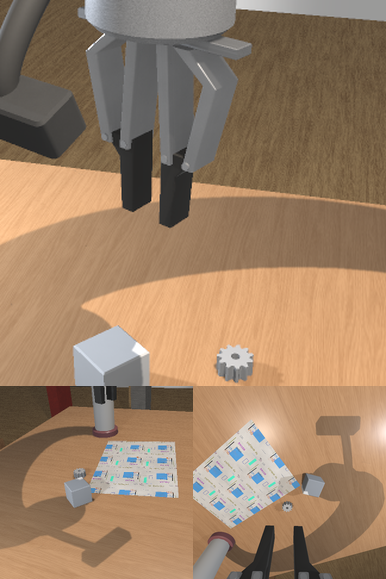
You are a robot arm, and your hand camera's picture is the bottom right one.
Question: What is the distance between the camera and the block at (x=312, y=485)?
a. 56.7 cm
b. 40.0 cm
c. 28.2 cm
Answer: c.

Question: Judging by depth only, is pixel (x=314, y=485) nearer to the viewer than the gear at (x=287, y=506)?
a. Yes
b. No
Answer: a.

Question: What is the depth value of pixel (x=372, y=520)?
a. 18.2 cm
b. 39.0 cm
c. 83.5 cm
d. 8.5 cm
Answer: b.

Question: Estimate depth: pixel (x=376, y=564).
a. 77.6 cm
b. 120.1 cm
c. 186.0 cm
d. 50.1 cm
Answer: c.

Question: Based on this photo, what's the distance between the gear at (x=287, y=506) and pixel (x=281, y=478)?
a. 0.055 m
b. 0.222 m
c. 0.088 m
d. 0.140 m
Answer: c.

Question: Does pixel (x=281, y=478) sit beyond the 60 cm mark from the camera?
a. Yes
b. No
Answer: b.

